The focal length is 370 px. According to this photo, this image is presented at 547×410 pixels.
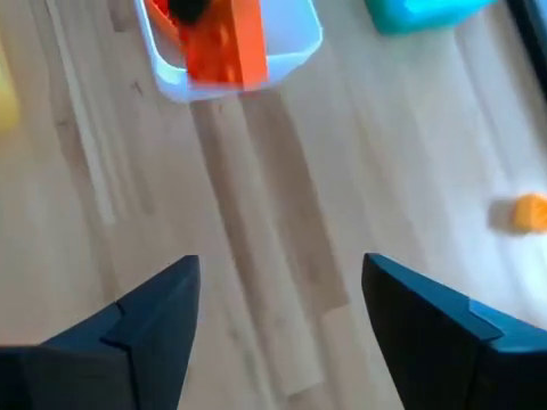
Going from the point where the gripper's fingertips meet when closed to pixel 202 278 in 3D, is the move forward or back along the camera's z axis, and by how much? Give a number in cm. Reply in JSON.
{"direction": "forward", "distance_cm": 17.0}

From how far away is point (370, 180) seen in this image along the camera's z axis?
348 mm

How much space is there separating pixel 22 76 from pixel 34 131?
0.044m

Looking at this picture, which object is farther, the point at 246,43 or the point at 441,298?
the point at 246,43

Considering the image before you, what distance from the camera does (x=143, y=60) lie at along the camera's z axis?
0.294 meters

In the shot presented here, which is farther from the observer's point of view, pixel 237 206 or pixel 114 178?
pixel 237 206

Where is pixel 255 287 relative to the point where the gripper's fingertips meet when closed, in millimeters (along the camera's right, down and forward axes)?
(-18, 47, 184)

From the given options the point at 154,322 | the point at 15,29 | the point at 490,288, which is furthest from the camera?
the point at 490,288

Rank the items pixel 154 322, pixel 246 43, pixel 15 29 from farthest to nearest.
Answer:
pixel 15 29, pixel 246 43, pixel 154 322

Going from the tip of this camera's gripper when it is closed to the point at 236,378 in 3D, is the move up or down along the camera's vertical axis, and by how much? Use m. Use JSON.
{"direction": "down", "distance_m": 0.112}

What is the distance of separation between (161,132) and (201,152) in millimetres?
35

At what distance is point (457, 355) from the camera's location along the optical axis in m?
0.067

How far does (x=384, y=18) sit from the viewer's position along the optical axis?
37.2 cm

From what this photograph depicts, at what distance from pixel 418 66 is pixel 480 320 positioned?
383 mm

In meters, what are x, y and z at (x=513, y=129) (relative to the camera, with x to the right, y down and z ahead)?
(0.264, -0.084, 0.424)

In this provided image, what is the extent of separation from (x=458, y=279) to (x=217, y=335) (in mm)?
237

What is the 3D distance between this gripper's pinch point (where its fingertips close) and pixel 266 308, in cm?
19.4

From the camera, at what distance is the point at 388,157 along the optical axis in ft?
1.180

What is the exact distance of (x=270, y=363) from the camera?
11.26 inches

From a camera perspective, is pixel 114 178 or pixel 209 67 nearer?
pixel 209 67

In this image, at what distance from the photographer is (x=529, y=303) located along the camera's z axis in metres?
0.387

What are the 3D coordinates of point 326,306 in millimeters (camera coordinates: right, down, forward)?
(43, 85, 311)

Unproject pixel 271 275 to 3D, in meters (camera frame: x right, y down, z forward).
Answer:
(-0.002, 0.057, 0.299)

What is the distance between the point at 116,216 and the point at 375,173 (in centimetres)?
23.1

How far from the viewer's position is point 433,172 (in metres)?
0.376

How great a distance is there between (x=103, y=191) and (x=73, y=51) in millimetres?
114

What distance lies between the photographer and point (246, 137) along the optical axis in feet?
1.030
